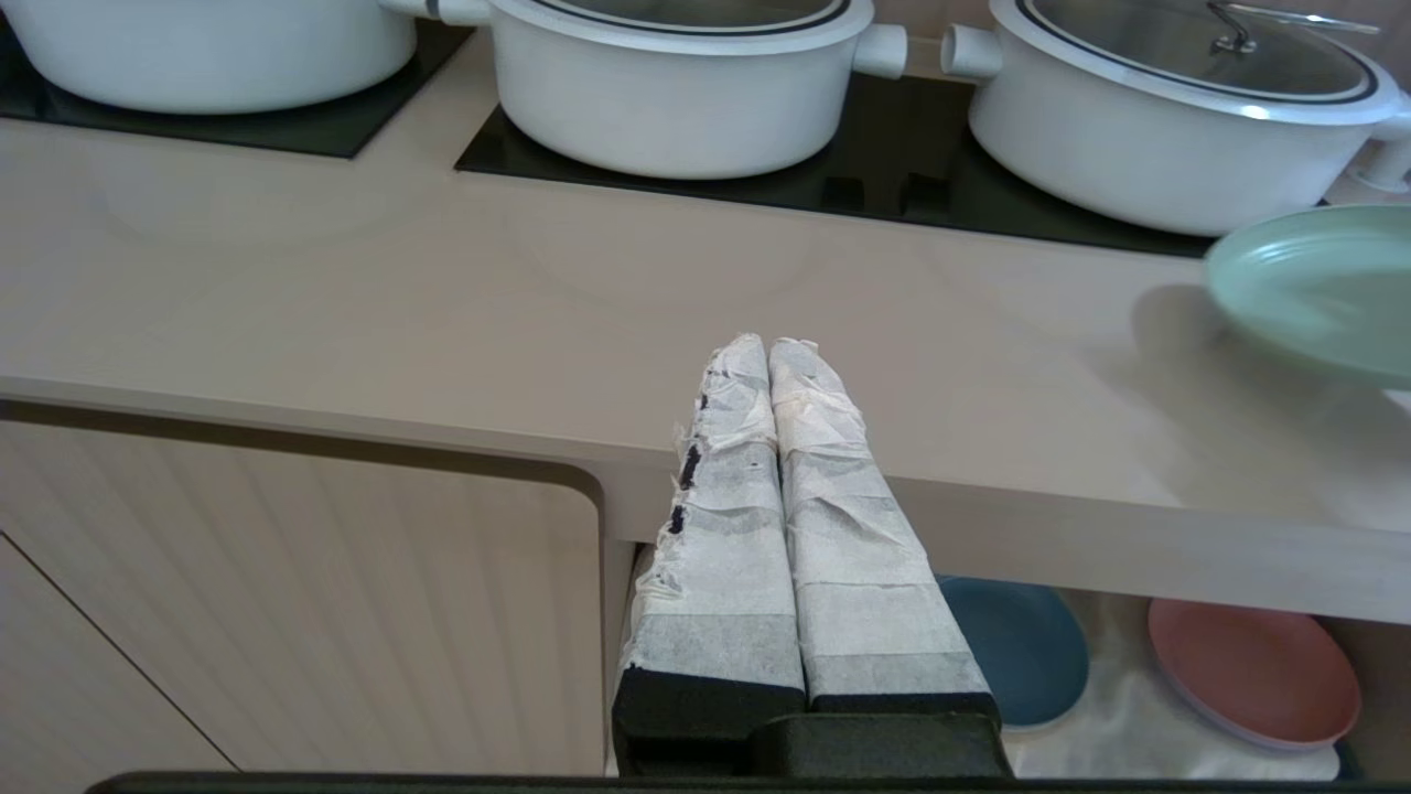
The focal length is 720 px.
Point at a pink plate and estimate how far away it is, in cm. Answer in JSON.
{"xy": [1251, 672], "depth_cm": 77.2}
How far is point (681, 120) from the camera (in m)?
0.536
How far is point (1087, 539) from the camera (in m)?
0.405
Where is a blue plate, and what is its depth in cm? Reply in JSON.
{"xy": [1020, 651], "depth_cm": 77.5}
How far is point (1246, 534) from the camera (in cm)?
39.4
